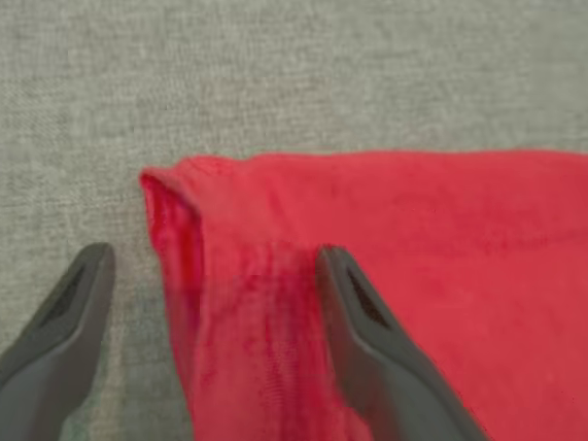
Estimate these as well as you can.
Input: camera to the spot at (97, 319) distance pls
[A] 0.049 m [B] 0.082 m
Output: B
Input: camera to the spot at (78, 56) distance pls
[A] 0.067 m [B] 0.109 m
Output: B
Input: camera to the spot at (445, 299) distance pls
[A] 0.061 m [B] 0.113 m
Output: B
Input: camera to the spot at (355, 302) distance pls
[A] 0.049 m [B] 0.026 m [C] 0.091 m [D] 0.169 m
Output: C
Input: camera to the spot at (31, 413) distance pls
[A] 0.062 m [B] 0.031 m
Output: A
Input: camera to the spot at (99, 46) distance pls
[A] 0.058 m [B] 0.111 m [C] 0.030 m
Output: B
